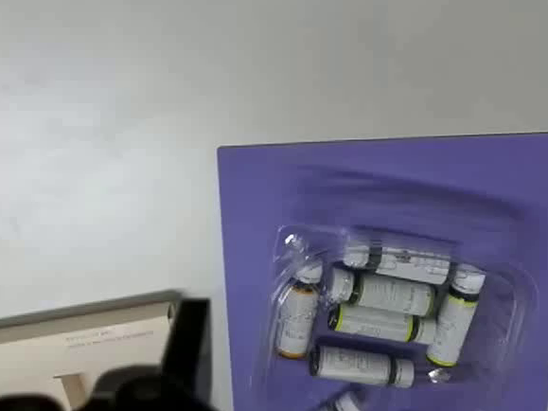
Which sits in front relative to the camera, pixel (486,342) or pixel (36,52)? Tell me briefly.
It's pixel (36,52).
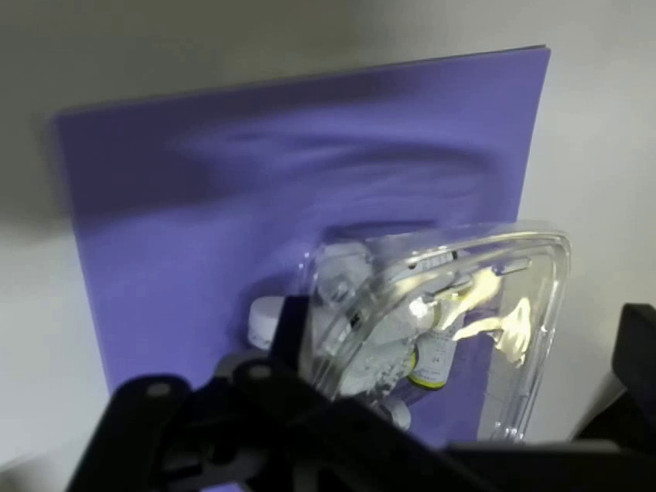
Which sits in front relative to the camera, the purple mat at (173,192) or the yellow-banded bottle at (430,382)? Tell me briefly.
It's the purple mat.
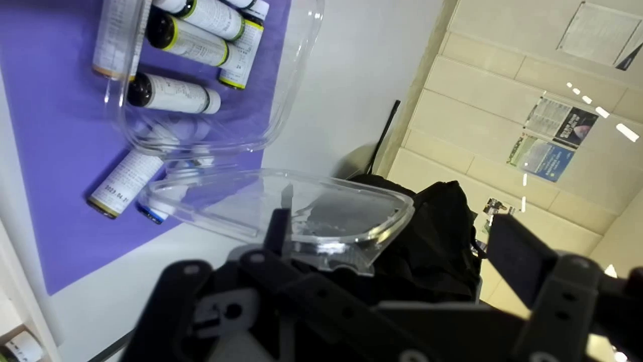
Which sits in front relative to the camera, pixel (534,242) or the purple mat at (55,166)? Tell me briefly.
It's pixel (534,242).
